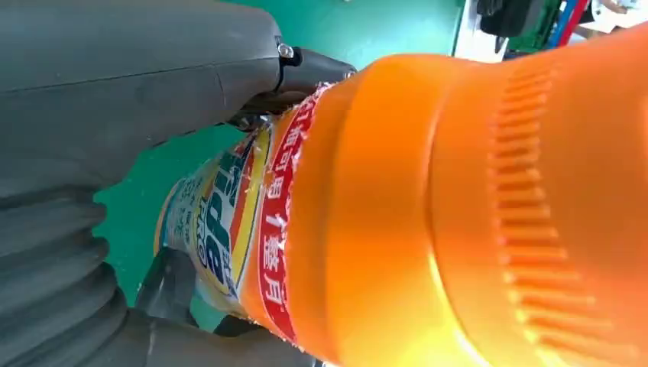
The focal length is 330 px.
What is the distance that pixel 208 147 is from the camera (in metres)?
0.281

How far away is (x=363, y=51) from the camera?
432 millimetres

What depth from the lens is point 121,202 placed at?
0.234 m

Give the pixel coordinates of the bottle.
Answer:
(458,192)

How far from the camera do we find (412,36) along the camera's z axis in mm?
530

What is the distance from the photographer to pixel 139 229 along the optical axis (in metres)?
0.251

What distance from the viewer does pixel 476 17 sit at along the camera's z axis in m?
0.709
